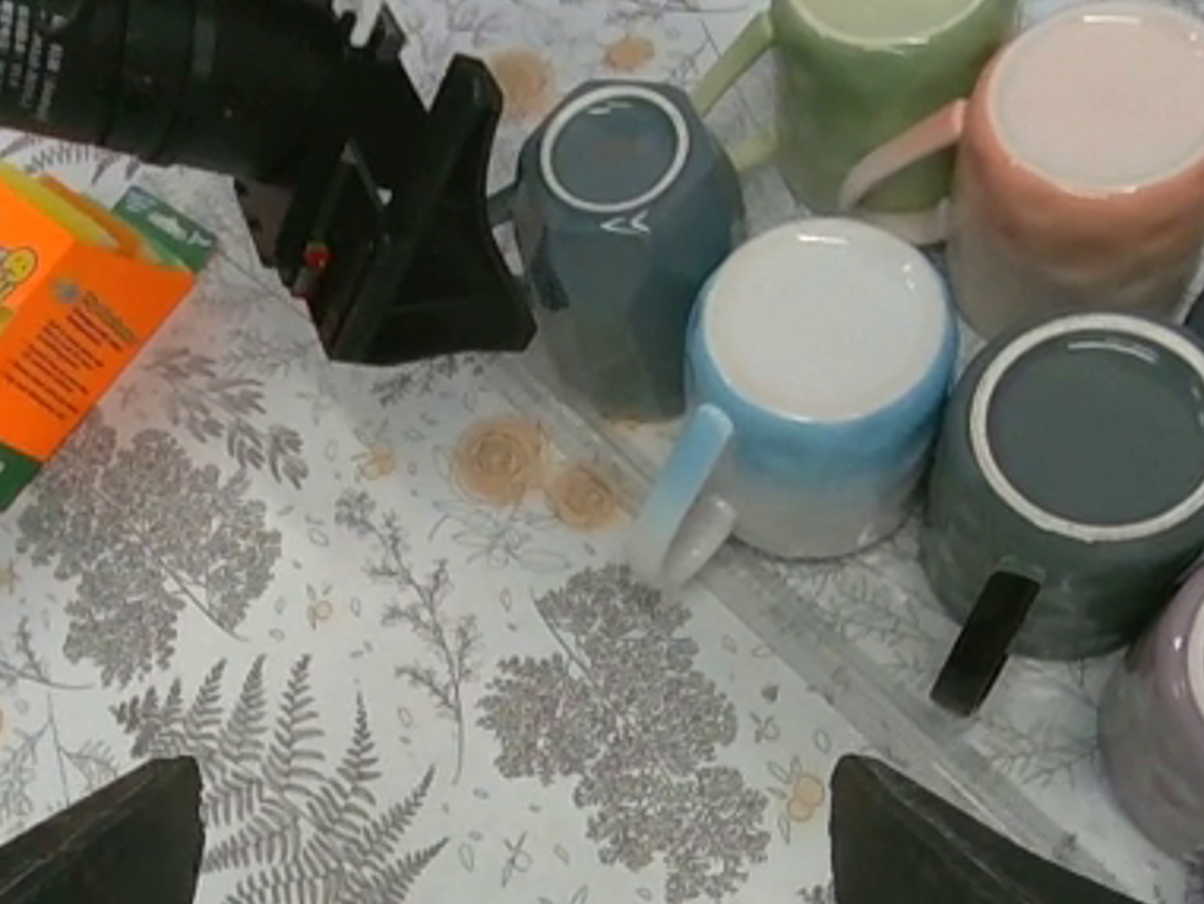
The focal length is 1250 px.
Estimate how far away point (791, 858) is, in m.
0.425
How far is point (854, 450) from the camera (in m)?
0.374
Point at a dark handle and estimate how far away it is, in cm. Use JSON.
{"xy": [981, 652], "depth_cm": 37.2}
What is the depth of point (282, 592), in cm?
50.9
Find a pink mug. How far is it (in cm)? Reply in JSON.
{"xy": [1101, 134], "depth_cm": 37.3}
